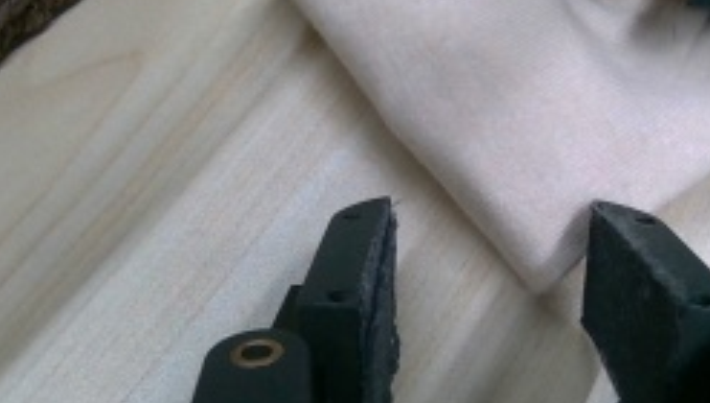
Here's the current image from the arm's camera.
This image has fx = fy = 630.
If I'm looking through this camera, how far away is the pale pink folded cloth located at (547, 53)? 0.111 m
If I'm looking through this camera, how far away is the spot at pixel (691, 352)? 0.062 m
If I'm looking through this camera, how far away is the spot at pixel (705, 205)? 0.117 m
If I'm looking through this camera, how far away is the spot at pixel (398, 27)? 0.114 m
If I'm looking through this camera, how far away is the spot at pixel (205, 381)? 0.064 m
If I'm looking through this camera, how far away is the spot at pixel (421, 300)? 0.112 m
